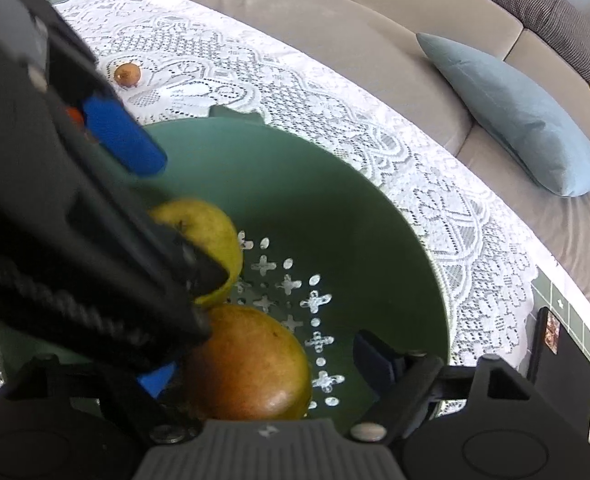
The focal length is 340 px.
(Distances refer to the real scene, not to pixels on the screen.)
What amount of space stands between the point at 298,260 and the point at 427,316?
0.321 feet

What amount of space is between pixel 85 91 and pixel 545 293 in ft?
1.56

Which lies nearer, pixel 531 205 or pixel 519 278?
pixel 519 278

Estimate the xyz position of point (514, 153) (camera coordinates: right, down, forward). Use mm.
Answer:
(410, -162, 527)

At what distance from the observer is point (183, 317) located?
0.222 ft

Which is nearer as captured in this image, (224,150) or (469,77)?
(224,150)

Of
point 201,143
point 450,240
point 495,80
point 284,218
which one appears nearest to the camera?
point 201,143

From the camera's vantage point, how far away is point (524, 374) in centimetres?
25.5

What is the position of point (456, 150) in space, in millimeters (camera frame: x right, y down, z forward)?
(276, -153, 523)

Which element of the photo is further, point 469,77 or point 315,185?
point 469,77

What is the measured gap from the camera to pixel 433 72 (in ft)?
2.02

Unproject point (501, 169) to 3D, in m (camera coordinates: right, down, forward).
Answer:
(0.354, -0.122, 0.498)

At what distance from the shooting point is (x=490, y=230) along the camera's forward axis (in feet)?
1.19

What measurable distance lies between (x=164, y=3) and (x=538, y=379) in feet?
2.54

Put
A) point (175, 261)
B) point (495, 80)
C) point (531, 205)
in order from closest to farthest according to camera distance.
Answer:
point (175, 261) → point (531, 205) → point (495, 80)

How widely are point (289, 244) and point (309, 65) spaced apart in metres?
0.35

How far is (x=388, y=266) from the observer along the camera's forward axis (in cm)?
18.3

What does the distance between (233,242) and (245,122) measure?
0.07 metres

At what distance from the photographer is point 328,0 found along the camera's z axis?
2.457ft

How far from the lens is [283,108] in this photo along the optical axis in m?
0.36

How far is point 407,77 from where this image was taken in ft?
1.82

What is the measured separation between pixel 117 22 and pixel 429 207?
0.52m

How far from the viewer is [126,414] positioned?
0.06 meters
